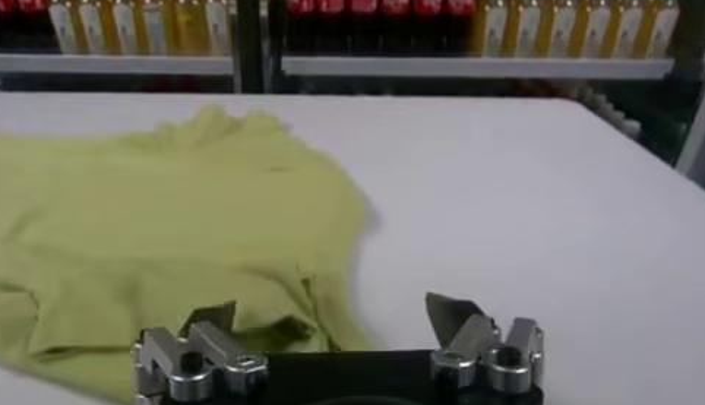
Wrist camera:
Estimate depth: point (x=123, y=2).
105.7 cm
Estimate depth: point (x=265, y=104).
60.7 cm
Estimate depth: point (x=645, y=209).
42.1 cm
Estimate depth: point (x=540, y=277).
33.7 cm
